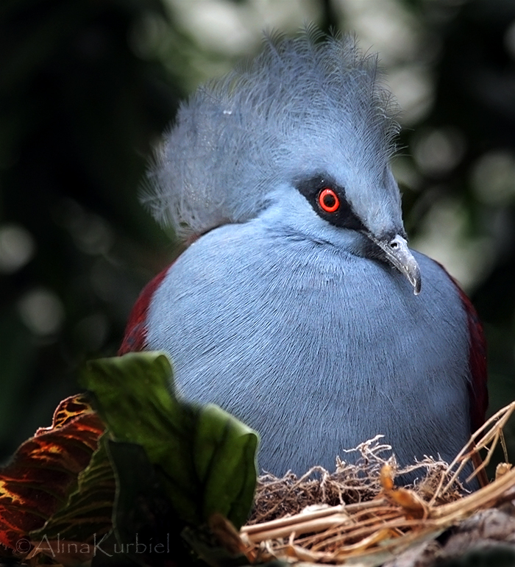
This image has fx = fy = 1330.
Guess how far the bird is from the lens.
approximately 82.1 cm
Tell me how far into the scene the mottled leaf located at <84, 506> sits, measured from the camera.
approximately 67.6 cm
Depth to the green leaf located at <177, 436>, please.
approximately 64.1 cm
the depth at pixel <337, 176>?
approximately 83.0 cm
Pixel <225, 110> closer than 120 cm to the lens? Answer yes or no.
yes
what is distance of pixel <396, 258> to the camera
approximately 80.9 cm
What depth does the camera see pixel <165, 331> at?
approximately 82.7 cm
